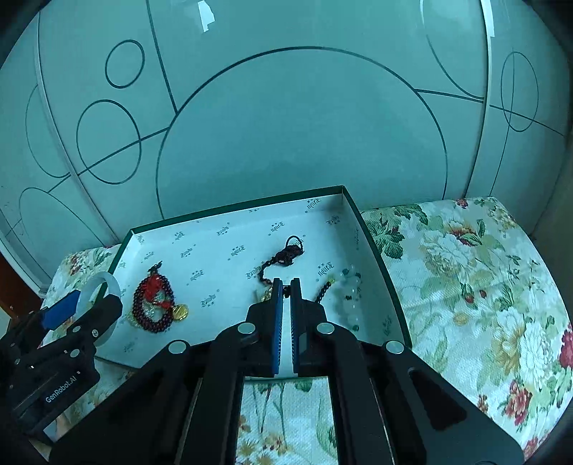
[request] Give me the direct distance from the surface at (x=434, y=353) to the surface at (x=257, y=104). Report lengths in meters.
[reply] About 0.322m.
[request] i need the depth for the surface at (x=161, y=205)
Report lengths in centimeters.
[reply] About 32.7cm.
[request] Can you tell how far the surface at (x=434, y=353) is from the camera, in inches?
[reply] About 5.5in.
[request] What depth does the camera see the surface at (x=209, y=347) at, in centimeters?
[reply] About 6.6cm.
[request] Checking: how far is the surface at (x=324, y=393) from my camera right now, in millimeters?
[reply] About 140mm.
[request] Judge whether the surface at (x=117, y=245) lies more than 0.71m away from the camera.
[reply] No.
